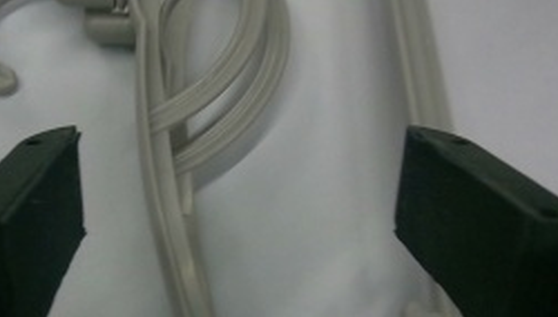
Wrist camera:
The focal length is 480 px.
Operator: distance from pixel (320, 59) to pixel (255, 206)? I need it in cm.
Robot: Approximately 7.0 cm.
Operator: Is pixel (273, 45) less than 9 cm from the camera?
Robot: Nope.
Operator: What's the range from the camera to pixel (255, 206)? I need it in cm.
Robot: Approximately 16.9 cm.
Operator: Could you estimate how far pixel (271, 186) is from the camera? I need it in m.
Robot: Approximately 0.173 m.
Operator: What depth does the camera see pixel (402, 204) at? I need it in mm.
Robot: Approximately 108 mm.
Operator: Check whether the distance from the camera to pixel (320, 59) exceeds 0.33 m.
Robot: Nope.
